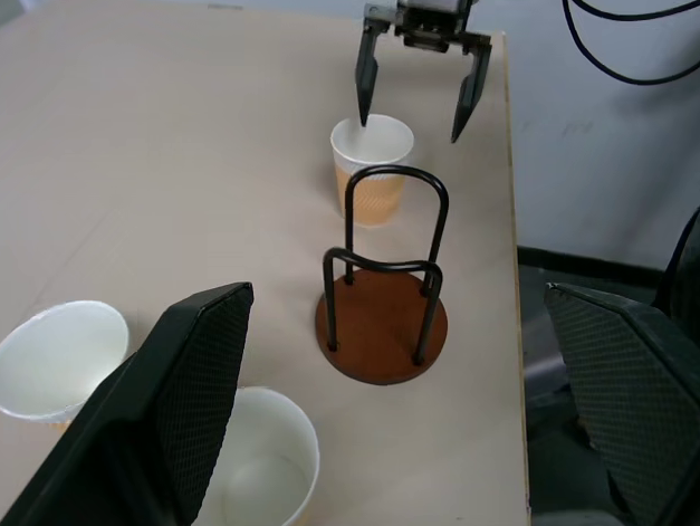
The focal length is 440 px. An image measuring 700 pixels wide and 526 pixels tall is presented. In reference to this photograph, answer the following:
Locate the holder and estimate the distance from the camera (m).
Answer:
(382,318), 0.349 m

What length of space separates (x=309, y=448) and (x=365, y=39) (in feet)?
1.037

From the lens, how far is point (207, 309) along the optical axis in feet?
0.256

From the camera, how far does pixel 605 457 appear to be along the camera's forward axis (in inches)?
3.14

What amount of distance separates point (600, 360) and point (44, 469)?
9.0 centimetres

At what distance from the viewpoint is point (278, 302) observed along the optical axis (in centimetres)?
36.9

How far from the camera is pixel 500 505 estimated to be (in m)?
0.274

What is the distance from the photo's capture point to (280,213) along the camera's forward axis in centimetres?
43.2

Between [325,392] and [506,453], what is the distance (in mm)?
131

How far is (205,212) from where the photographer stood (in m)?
0.432

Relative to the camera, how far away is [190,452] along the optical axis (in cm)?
6.8

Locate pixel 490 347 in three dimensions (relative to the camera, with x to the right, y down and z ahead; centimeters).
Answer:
(10.9, 6.6, 34.1)

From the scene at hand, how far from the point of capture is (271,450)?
277 mm

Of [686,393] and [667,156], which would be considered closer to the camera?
[686,393]

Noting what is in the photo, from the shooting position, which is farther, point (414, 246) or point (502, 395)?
point (414, 246)

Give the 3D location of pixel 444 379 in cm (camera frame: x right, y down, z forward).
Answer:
(7.0, 8.6, 32.6)

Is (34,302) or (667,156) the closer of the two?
(34,302)

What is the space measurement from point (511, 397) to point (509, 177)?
0.245 m
